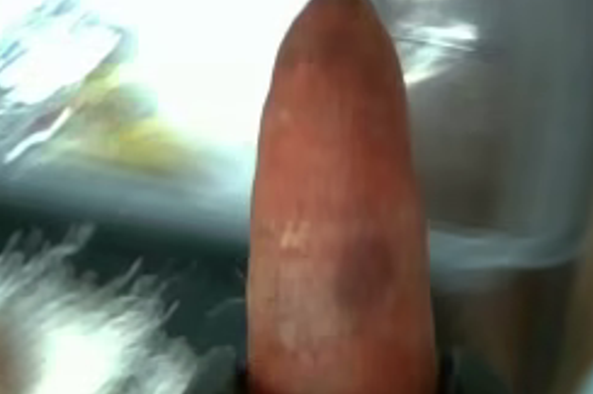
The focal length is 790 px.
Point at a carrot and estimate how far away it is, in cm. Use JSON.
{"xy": [343, 363], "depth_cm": 8.3}
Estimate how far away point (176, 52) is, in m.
0.35
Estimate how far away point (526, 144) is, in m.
0.35
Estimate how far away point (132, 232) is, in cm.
34.0
